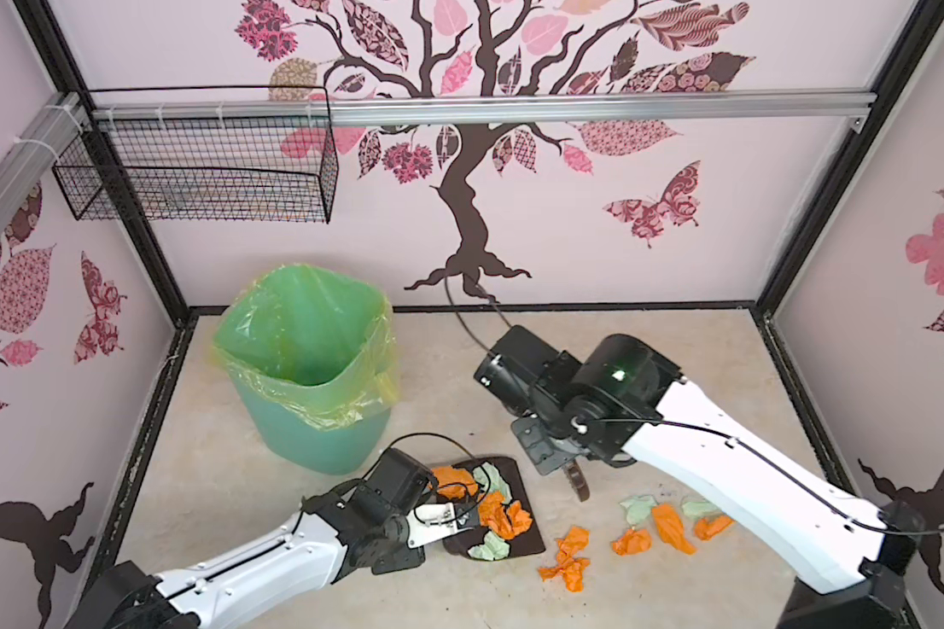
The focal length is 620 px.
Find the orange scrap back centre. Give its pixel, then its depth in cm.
(568, 547), 90.1 cm
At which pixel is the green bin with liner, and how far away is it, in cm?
(309, 353), 107.5 cm
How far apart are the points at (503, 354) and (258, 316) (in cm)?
49.2
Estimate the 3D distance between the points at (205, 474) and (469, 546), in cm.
44.9
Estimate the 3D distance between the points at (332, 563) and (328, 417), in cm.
28.0
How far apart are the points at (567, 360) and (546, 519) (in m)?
0.470
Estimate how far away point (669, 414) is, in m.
0.474
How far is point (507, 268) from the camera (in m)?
1.221
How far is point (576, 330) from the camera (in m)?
1.205
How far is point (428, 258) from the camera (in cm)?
120.5
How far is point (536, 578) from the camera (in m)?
0.892
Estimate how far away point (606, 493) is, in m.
0.977
